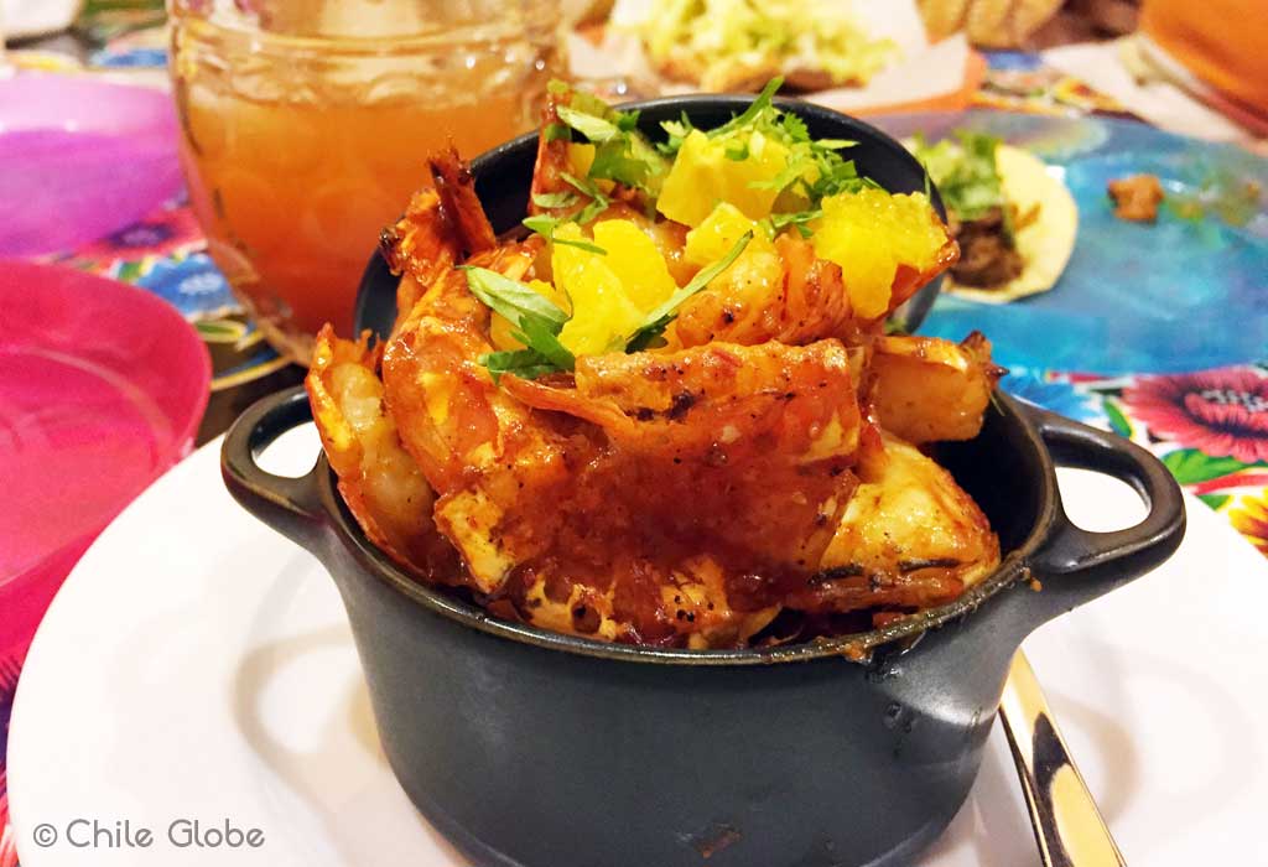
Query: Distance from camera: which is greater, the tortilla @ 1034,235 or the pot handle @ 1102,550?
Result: the tortilla
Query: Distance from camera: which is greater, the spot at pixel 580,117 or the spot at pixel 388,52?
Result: the spot at pixel 388,52
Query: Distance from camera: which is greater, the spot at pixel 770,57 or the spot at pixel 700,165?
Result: the spot at pixel 770,57
